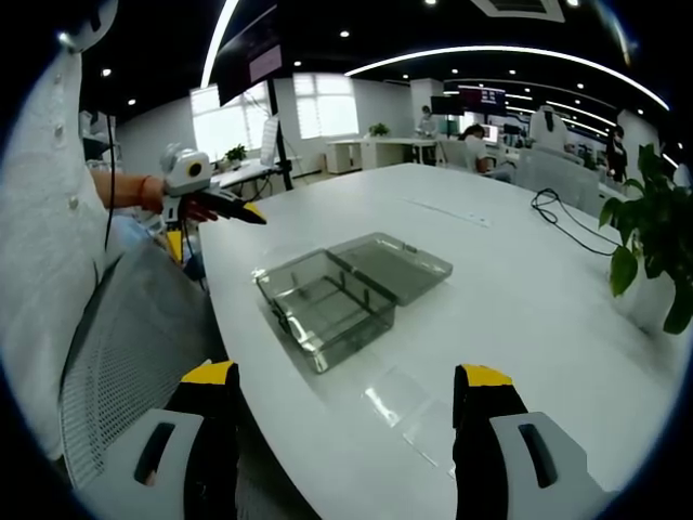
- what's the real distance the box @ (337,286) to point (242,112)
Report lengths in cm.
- It's about 514.9 cm.
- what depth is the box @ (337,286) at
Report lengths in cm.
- The depth is 34.4 cm.
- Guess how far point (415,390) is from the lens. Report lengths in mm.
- Roughly 194 mm.
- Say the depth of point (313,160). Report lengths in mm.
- 5001 mm.
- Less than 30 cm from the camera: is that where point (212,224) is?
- No
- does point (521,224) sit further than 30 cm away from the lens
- Yes
